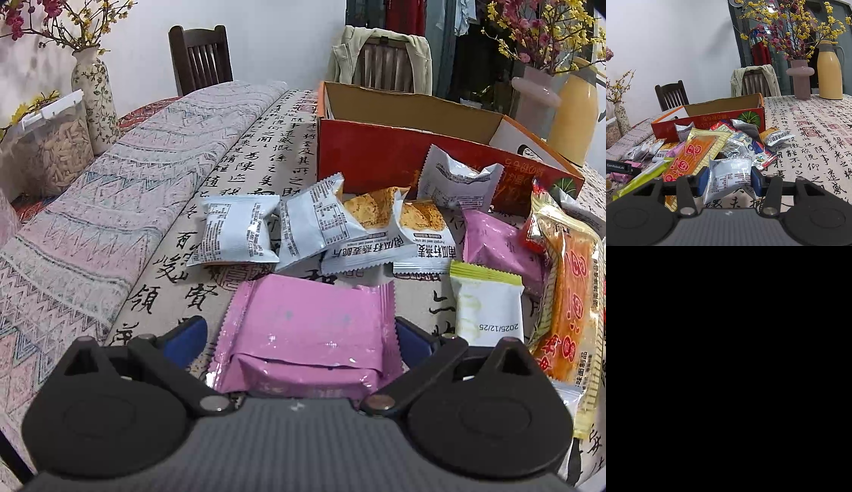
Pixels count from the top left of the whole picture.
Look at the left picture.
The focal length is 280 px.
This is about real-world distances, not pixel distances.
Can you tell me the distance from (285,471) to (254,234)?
0.158 m

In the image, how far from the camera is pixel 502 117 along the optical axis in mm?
359

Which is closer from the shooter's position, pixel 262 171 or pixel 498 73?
pixel 262 171

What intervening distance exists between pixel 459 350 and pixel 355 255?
102mm

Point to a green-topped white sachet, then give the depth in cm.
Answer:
(488, 306), 13.8 cm

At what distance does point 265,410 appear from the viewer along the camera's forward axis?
2.31 inches

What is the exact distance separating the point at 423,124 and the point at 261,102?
286 millimetres

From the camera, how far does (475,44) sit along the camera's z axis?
85.28 inches

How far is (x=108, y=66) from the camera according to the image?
43.8 cm

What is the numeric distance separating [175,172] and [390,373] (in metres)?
0.278

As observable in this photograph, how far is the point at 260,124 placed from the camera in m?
0.421

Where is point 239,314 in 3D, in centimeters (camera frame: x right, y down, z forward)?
(-3.2, 3.3, 14.5)

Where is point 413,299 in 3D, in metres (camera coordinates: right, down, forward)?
(0.074, 0.031, 0.173)

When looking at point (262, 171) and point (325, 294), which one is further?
point (262, 171)

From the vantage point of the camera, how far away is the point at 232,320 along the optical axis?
0.141m

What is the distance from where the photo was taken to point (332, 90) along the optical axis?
1.269 feet

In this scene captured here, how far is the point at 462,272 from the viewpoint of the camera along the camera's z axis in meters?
0.173

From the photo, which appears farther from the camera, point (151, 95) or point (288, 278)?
point (151, 95)
